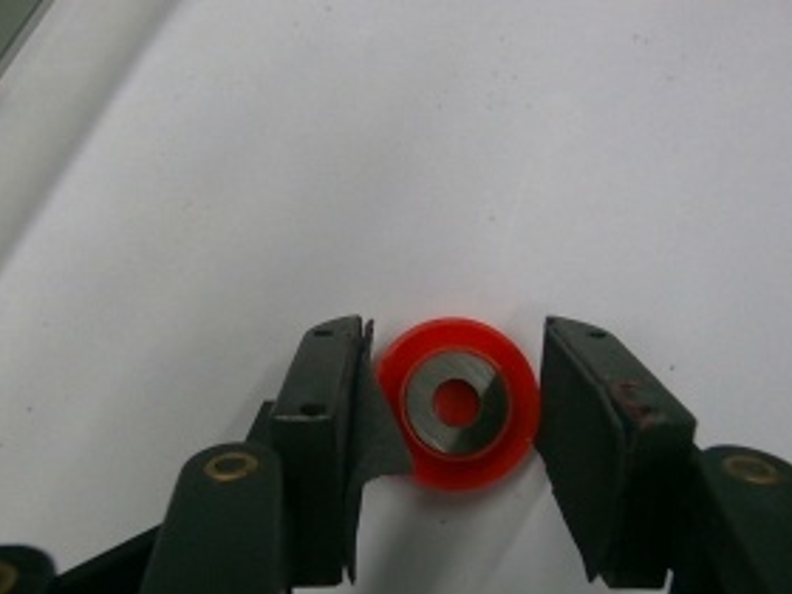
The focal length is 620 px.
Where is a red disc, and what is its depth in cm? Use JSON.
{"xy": [445, 335], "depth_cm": 10.7}
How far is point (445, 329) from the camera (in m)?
0.11
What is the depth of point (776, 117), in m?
0.12
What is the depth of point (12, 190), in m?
0.12
